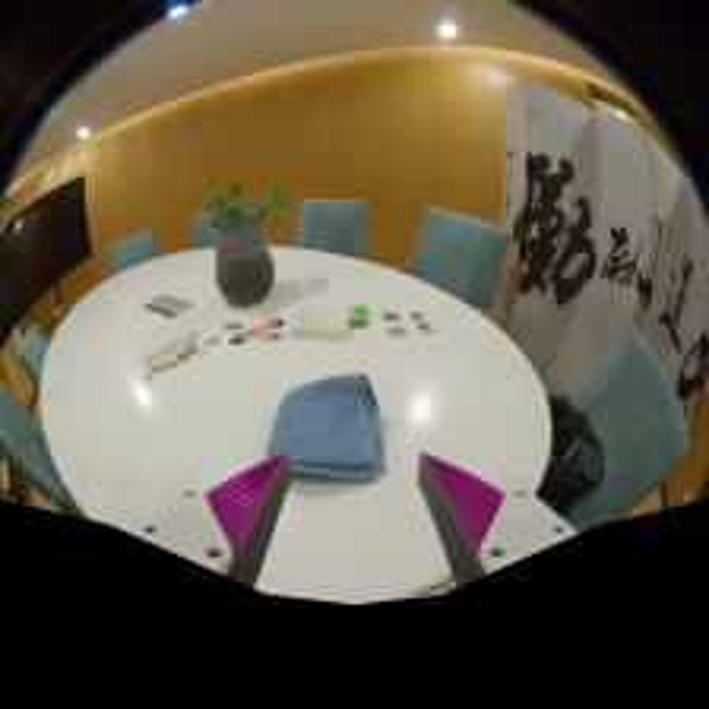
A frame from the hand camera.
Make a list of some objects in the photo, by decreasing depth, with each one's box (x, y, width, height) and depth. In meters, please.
- teal chair: [190, 212, 25, 38], 1.731 m
- teal chair: [294, 199, 73, 61], 1.603 m
- teal chair: [408, 206, 102, 107], 1.192 m
- gray notebook: [146, 294, 47, 23], 0.906 m
- green potted plant: [206, 180, 85, 127], 0.773 m
- dark gray vase: [215, 218, 60, 89], 0.770 m
- green box: [348, 307, 19, 22], 0.768 m
- folded blue cloth: [266, 373, 120, 111], 0.434 m
- black plastic bag: [538, 392, 67, 124], 0.432 m

